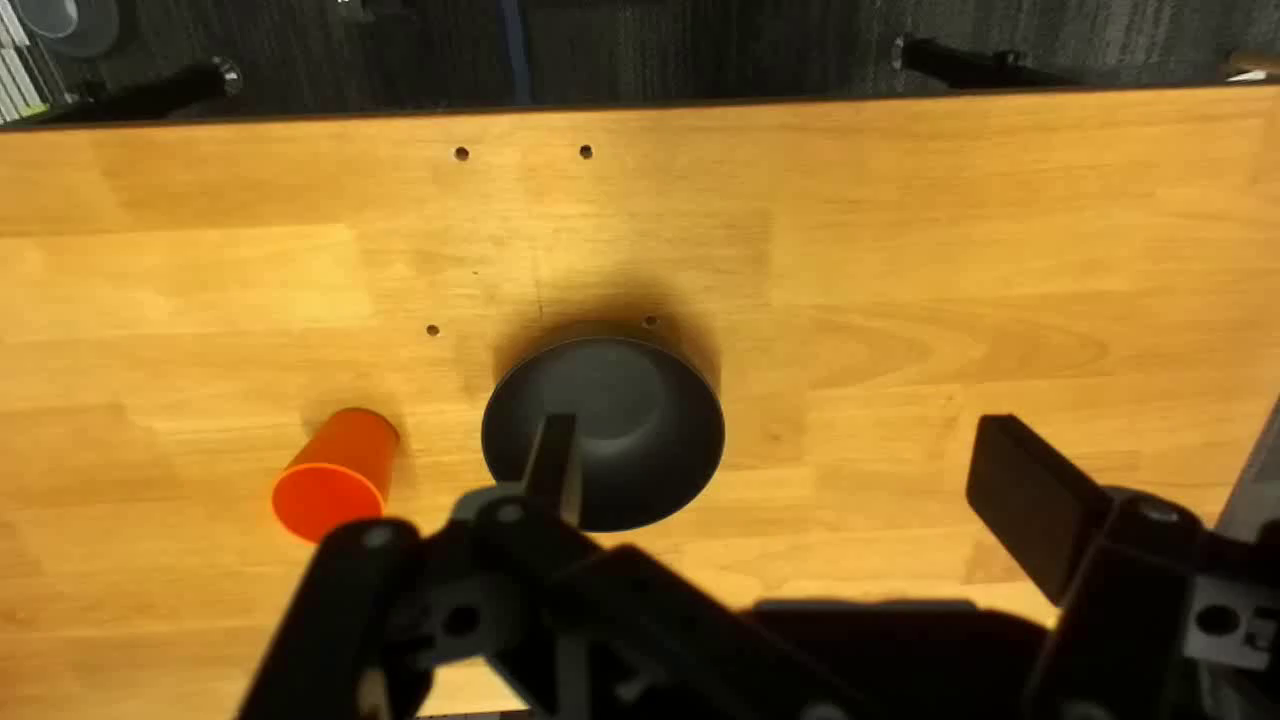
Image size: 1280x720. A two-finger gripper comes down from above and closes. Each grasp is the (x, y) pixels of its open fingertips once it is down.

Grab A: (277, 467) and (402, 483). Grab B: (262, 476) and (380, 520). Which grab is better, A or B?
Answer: A

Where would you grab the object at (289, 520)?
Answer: [[279, 451], [399, 498]]

